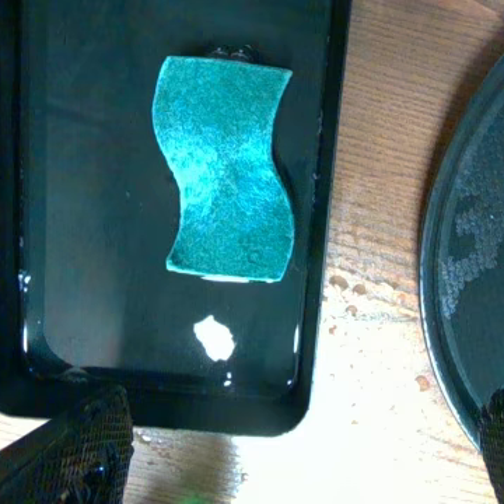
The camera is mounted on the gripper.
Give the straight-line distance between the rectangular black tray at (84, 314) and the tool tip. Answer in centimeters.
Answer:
The rectangular black tray at (84, 314) is located 22.9 cm from the end effector's fingertips.
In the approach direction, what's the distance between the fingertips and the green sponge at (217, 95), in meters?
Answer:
Only counting the approach direction, the green sponge at (217, 95) is forward of the fingertip plane by 0.171 m.
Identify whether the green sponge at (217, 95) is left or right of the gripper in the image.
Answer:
Aligning the TCP with the green sponge at (217, 95) requires a shift to the left.
